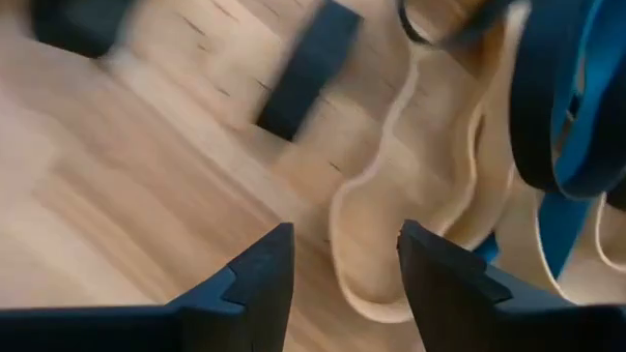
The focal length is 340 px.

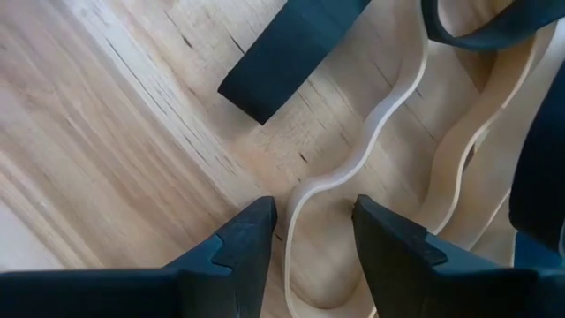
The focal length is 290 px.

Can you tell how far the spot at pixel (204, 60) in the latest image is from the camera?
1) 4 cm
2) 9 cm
2
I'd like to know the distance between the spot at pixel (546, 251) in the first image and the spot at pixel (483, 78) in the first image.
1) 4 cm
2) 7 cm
2
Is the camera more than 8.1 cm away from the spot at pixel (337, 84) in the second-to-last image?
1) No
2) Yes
2
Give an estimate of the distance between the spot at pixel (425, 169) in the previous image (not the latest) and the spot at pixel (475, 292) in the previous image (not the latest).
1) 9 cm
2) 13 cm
1
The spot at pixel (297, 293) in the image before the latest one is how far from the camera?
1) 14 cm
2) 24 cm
1
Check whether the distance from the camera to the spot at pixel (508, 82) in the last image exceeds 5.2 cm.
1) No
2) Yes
2
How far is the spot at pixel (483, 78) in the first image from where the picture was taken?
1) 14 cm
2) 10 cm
1
